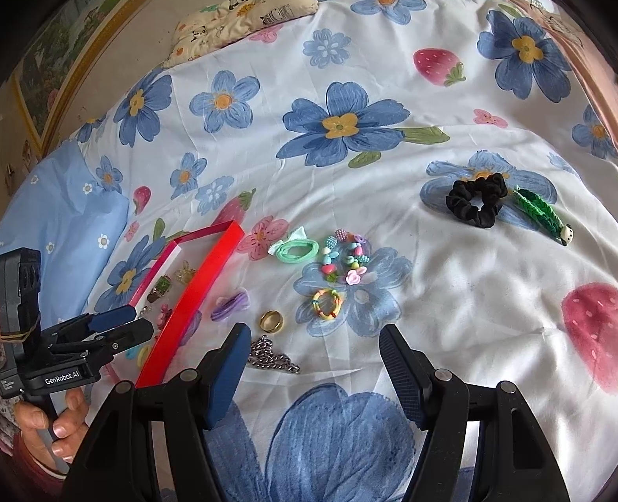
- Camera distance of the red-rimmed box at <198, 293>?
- 27.8 cm
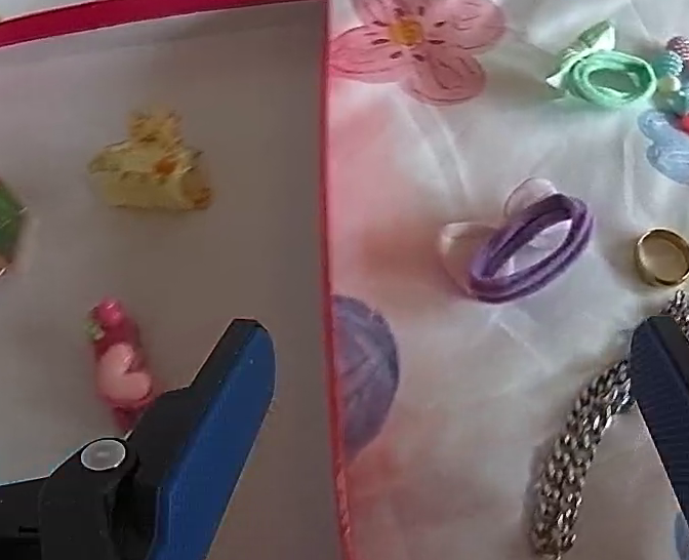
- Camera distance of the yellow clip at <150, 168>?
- 21.4 cm
